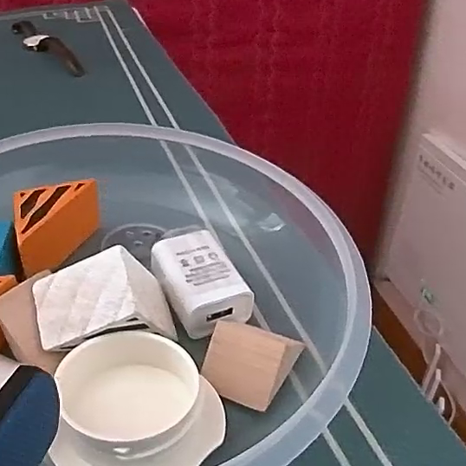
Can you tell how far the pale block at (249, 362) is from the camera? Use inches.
7.7 inches
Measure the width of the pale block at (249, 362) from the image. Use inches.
1.2 inches
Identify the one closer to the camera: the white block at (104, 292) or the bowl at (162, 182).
The white block
